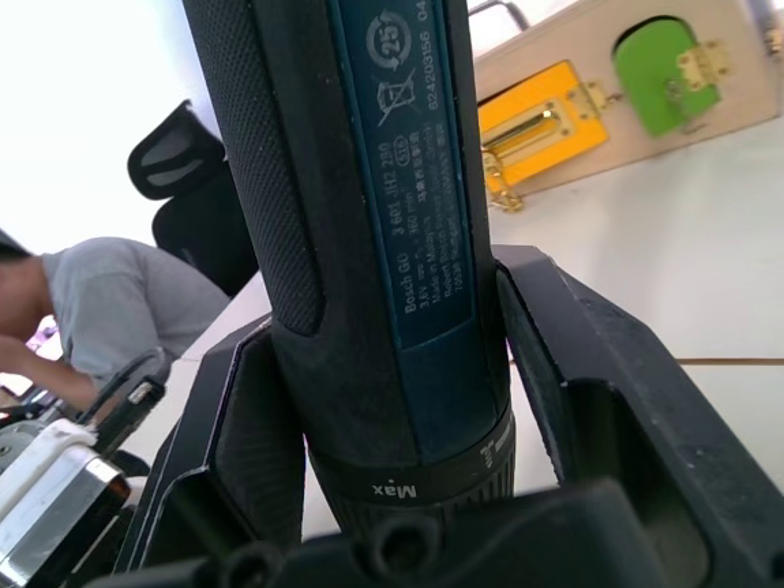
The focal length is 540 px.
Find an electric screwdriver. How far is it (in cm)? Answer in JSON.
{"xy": [337, 52], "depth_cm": 5.6}
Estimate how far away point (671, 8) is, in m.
0.306
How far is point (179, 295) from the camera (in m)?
0.995
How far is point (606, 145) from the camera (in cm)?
37.2
